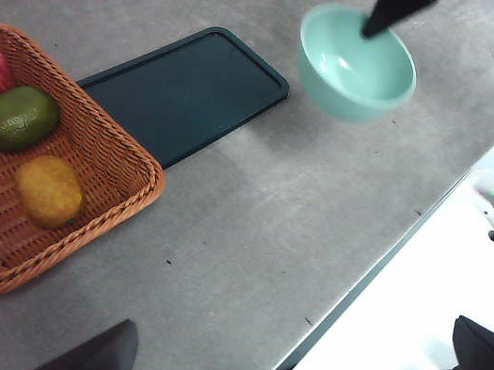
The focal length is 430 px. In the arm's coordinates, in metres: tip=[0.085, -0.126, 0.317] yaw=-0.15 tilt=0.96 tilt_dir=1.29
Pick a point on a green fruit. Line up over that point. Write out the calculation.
Green fruit: at (22, 117)
Spot straight below the gripper: below the image
Offset right in the image: about -0.237 m
Offset up in the image: about 0.286 m
Image right, in the arm's axes = (cos(yaw), sin(yaw)) = (cos(-0.15), sin(-0.15)) = (0.989, -0.149)
Image up, in the arm's axes = (-sin(yaw), cos(yaw)) = (0.149, 0.989)
Move = offset right * image right + offset up * image up = -0.237 * (0.989, -0.149) + 0.286 * (0.149, 0.989) = (-0.192, 0.318) m
Goal = tip + move = (0.085, -0.126) + (-0.192, 0.318) = (-0.107, 0.192) m
Distance to move = sqrt((-0.192)^2 + 0.318^2) = 0.371 m
Lined up to begin with (within 0.02 m)? 0.371 >= 0.02, so no
